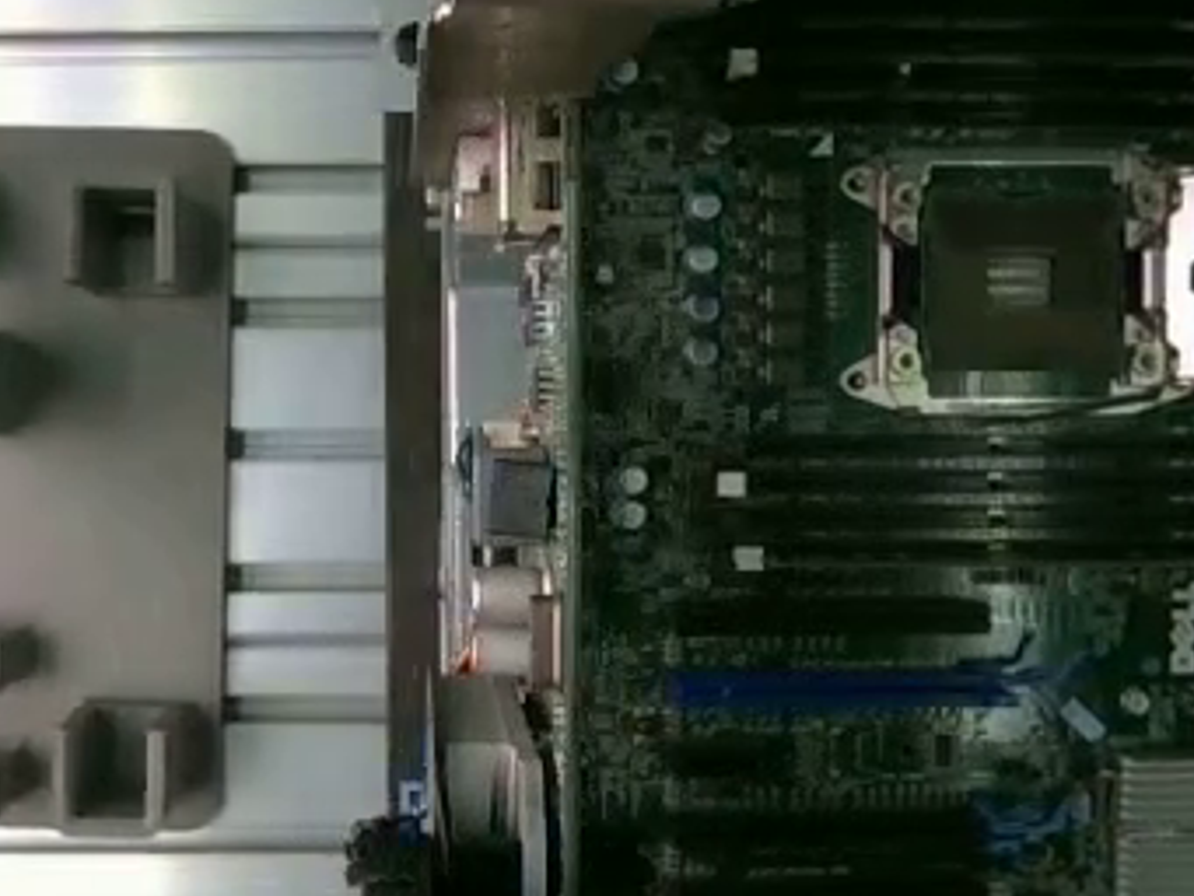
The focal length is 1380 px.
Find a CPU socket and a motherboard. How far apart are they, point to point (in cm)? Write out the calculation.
CPU socket: at (1024, 260), depth ≈ 38.9 cm
Motherboard: at (1038, 376), depth ≈ 39.0 cm
Difference across the image ≈ 3.3 cm
Depth difference = 39.0 − 38.9 = 0.1 cm
Total distance = √(difference across the image² + depth difference²) = √(3.3² + 0.1²) = 3.3 cm
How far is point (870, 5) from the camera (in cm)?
38.7
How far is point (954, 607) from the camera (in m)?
0.392
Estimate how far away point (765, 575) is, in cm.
39.1
